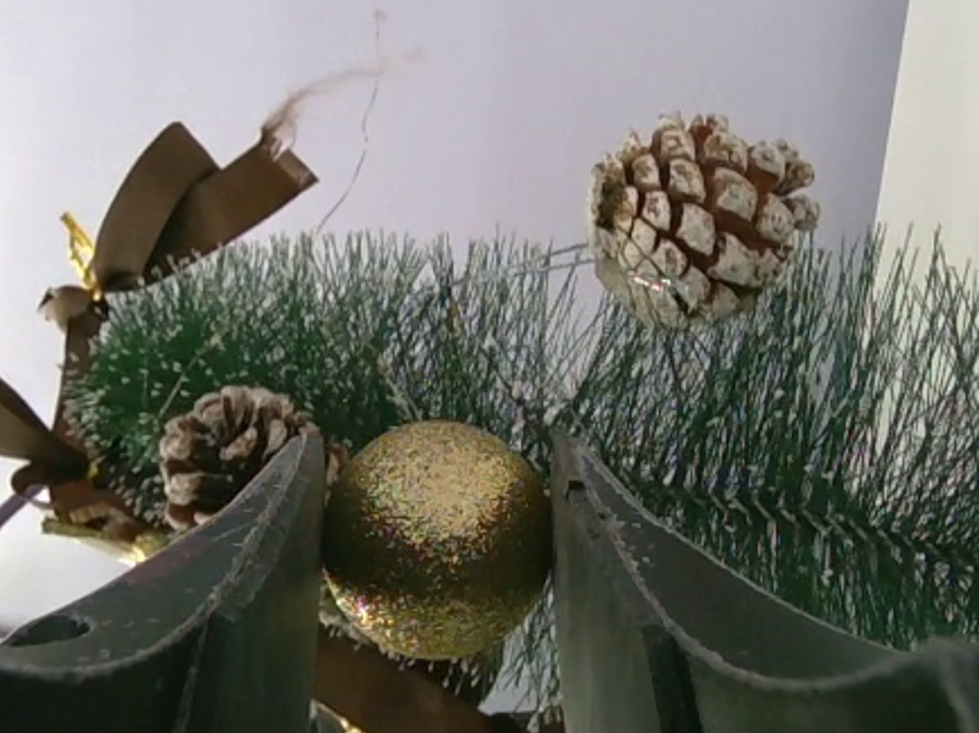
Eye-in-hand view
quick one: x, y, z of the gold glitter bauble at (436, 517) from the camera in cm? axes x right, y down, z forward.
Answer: (-0.5, 2.6, 12.7)
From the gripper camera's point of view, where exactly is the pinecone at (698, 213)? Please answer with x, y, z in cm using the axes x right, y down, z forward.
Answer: (4.2, -2.2, 16.2)
